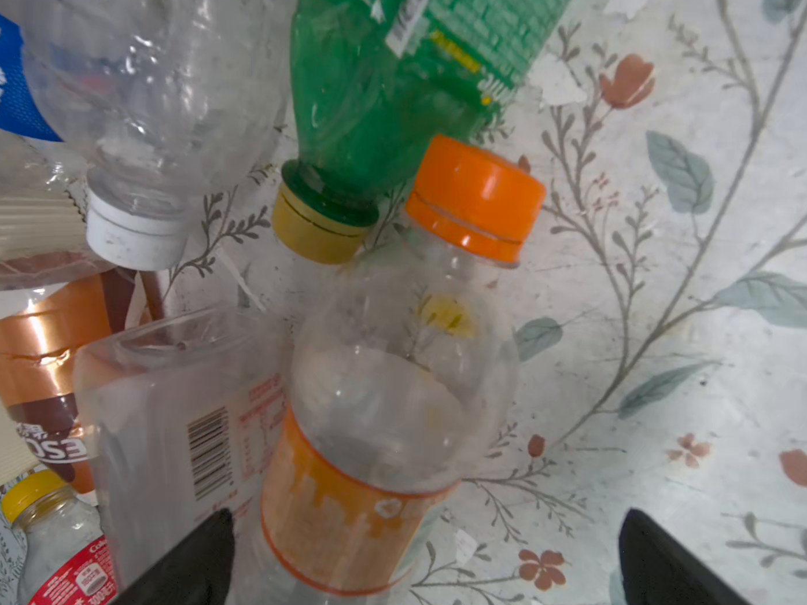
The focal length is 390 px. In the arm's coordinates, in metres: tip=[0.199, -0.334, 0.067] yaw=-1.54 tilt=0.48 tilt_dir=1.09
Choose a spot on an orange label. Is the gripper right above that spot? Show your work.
Orange label: pixel (341, 527)
Going straight down, the gripper lands at: (430, 521)
Offset right in the image: about -0.020 m
Offset up in the image: about -0.001 m
Image right, in the arm's axes = (cos(yaw), sin(yaw)) = (cos(-1.54), sin(-1.54)) = (0.031, -1.000)
Image up, in the arm's axes = (-sin(yaw), cos(yaw)) = (1.000, 0.031)
Move = offset right * image right + offset up * image up = -0.020 * (0.031, -1.000) + (-0.001) * (1.000, 0.031) = (-0.002, 0.020) m
Target = tip + move = (0.199, -0.334) + (-0.002, 0.020) = (0.197, -0.314) m
Distance to move = sqrt((-0.002)^2 + 0.020^2) = 0.02010 m
Lined up (within 0.02 m)? 0.02010 >= 0.02, so no
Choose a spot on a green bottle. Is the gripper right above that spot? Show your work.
Green bottle: pixel (418, 43)
Going straight down, the gripper lands at: (430, 521)
Offset right in the image: about -0.003 m
Offset up in the image: about 0.102 m
Image right, in the arm's axes = (cos(yaw), sin(yaw)) = (cos(-1.54), sin(-1.54)) = (0.031, -1.000)
Image up, in the arm's axes = (-sin(yaw), cos(yaw)) = (1.000, 0.031)
Move = offset right * image right + offset up * image up = -0.003 * (0.031, -1.000) + 0.102 * (1.000, 0.031) = (0.102, 0.006) m
Target = tip + move = (0.199, -0.334) + (0.102, 0.006) = (0.301, -0.328) m
Distance to move = sqrt(0.102^2 + 0.006^2) = 0.102 m
Lined up (within 0.02 m)? 0.102 >= 0.02, so no
